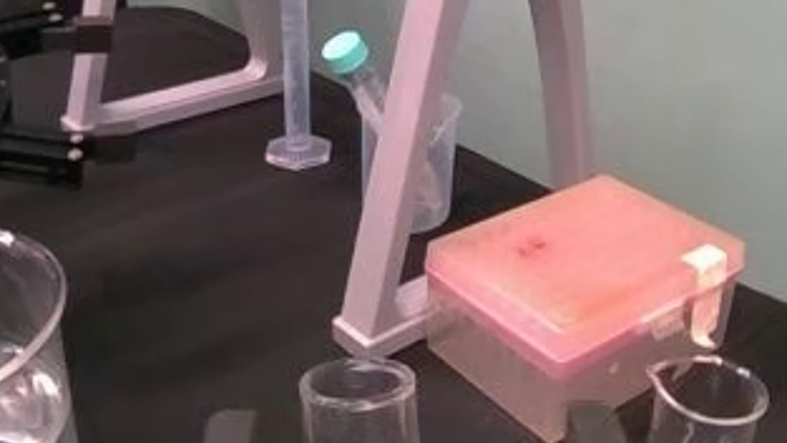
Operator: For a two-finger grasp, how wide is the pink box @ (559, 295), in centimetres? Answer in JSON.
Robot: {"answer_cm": 12.8}
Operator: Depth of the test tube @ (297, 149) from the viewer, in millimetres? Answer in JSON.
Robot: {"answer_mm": 626}
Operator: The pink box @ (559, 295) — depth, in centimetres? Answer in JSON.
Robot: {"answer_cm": 39.4}
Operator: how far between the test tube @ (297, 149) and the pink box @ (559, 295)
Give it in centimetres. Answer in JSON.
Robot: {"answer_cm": 26.4}
